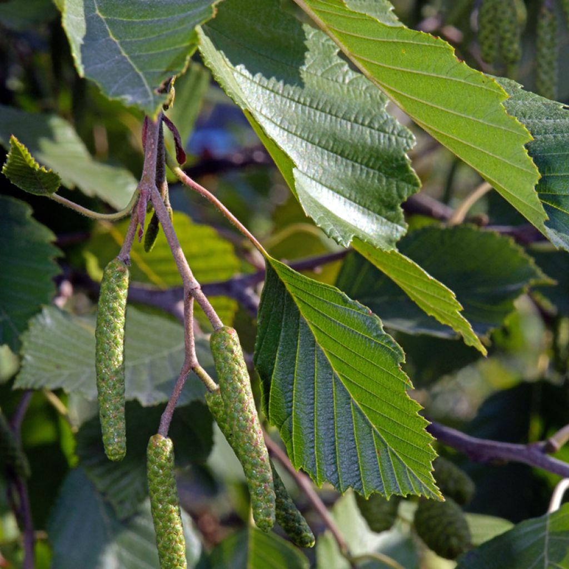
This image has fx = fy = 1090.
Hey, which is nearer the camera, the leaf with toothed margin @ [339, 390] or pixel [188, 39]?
Closer: pixel [188, 39]

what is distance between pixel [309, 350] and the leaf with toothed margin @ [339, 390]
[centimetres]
Looks like 0.8cm.

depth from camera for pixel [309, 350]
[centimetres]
Pixel [309, 350] sits about 17.6cm away.

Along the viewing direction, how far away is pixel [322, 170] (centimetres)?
That's 17.7cm.

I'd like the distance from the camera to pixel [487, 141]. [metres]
About 0.167m from the camera.

